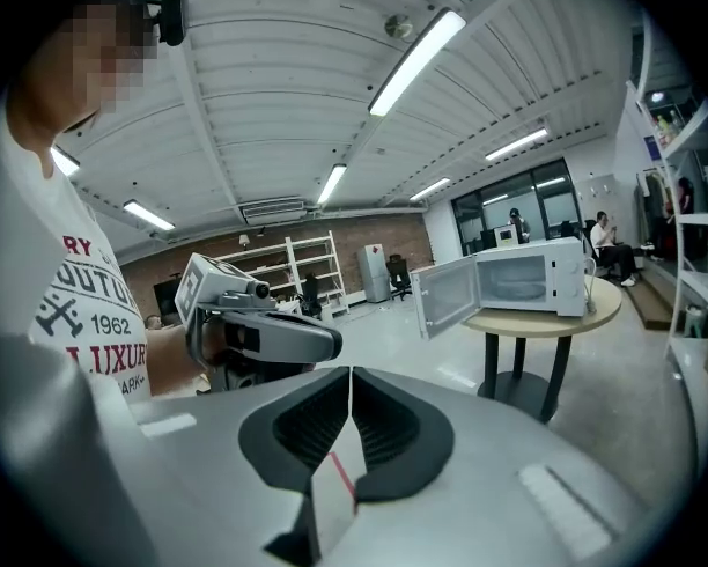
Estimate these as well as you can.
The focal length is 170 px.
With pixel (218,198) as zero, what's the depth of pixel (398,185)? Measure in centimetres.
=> 176 cm.
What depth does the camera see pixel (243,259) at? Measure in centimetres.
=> 409 cm.
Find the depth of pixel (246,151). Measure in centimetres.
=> 202 cm.
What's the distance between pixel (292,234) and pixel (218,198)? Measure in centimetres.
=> 210 cm.
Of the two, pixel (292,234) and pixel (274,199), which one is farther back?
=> Pixel (292,234).
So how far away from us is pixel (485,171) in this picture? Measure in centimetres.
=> 396 cm.
